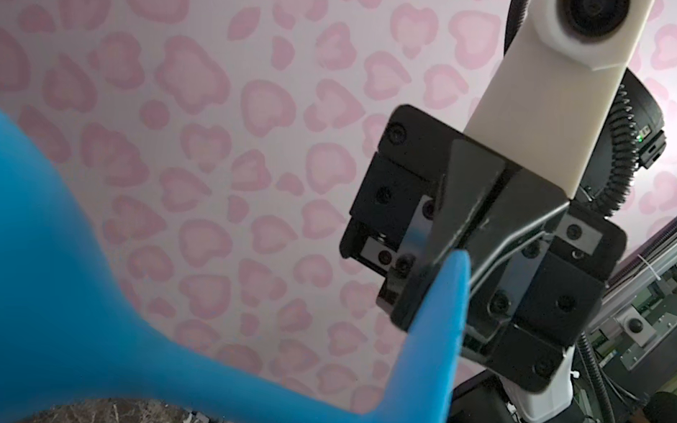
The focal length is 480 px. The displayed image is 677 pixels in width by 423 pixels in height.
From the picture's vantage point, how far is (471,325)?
159 mm

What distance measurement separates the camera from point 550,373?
169 mm

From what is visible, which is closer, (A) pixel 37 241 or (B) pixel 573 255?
(A) pixel 37 241

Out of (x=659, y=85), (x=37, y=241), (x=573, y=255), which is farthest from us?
(x=659, y=85)

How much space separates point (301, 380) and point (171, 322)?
0.702 feet

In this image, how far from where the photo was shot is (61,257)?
0.09 meters

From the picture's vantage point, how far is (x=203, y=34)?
672 mm

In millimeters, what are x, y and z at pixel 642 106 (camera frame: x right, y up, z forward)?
(149, 49, 214)

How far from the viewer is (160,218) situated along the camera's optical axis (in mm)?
748

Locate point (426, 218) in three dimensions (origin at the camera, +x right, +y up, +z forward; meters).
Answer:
(0.033, -0.003, 0.178)

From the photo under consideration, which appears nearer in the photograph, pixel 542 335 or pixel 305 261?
pixel 542 335

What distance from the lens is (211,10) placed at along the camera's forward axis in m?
0.66

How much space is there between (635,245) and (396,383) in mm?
794

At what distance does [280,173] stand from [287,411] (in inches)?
25.18

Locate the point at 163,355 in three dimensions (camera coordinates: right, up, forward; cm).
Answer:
(-3.1, -2.5, 9.8)

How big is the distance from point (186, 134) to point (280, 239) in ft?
0.59

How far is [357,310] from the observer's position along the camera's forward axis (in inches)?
30.87

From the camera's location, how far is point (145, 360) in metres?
0.10

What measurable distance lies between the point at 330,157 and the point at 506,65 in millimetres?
546

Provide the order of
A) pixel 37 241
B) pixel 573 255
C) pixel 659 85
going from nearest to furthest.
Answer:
pixel 37 241 < pixel 573 255 < pixel 659 85

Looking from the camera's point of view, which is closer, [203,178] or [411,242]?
[411,242]

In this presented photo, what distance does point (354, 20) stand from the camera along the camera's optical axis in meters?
0.66

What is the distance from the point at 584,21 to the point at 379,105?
1.802 ft
